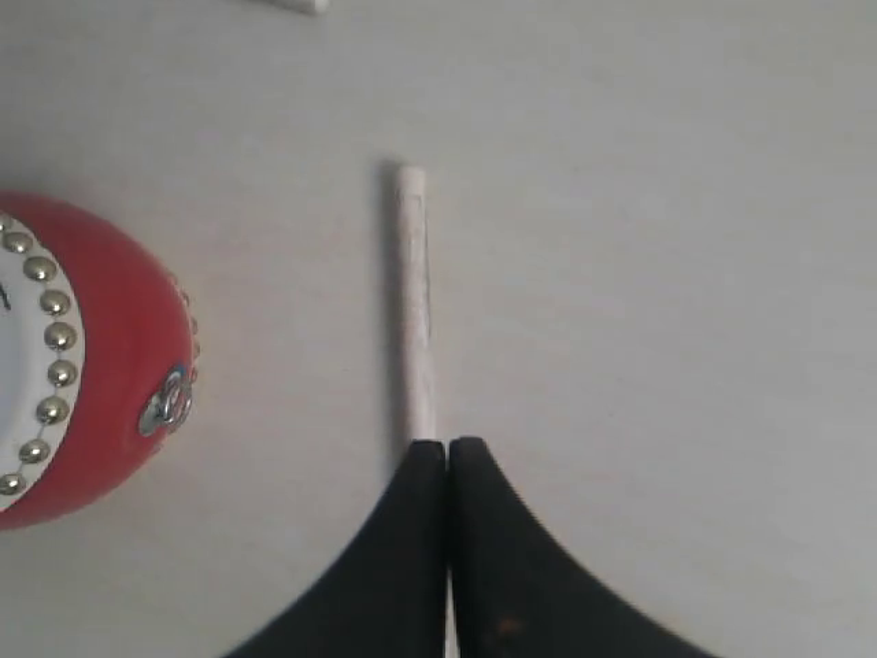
distance camera the red drum at (99, 348)
(Unit: mm) -> 240
How far does the drumstick at (418, 370) sit to either side of the jaws in mm? -> left by 8
Measured only along the gripper's pointing direction, how far away from the fingertips is the drumstick at (418, 370) in mm? -> 182
From the jaws, how far left or right is the red drum at (99, 348) in mm? -> left by 119
